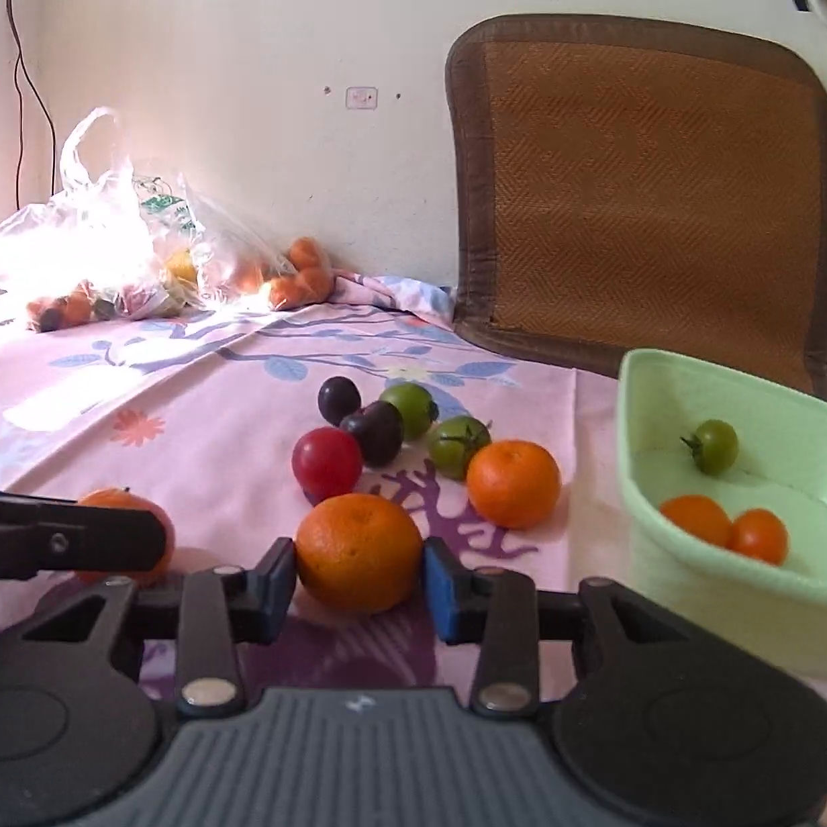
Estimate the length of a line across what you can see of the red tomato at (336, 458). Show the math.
Physical span ≈ 2.9 cm
Edge pixels: (293, 475), (360, 450)
Span in pixels = sqrt((360 - 293)^2 + (475 - 450)^2) = 72 px
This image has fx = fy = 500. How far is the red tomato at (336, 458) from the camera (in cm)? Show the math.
Distance from the camera = focal length * physical span / span in pixels = 500 * 2.9 / 72 = 20.1 cm
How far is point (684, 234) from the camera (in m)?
0.332
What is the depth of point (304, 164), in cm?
46.6
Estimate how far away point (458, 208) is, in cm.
42.8
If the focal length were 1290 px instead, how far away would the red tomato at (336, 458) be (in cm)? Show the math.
Distance from the camera = focal length * physical span / span in pixels = 1290 * 2.9 / 72 = 52.0 cm
